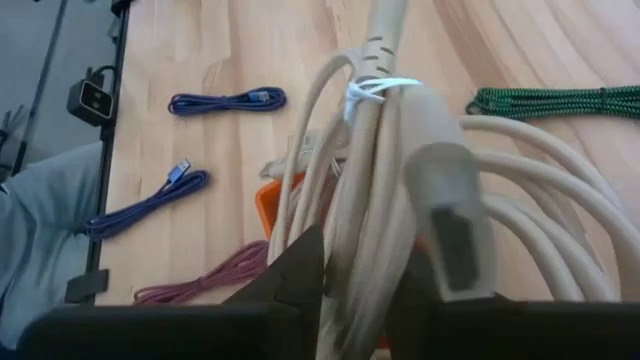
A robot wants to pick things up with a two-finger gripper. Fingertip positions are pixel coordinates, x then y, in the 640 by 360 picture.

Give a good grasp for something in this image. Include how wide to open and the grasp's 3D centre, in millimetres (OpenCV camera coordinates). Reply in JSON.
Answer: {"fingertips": [[222, 117], [229, 93]], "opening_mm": 35, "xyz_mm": [-112, -94, 397]}

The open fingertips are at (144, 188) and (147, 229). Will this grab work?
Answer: Yes

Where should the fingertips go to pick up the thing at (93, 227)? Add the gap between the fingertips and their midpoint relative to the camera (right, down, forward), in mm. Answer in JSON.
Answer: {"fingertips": [[147, 193], [149, 220]], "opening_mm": 37, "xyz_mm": [-199, 29, 381]}

